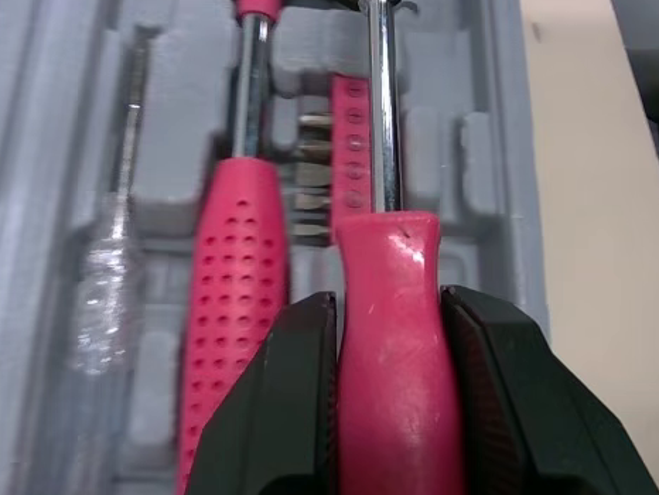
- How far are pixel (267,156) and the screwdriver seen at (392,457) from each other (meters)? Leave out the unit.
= 0.091
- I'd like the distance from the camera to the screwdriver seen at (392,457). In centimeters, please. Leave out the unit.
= 7.5
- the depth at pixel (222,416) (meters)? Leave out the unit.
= 0.066
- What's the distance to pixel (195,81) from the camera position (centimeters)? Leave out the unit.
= 14.4
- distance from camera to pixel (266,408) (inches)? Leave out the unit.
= 2.6
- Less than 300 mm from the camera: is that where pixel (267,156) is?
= yes
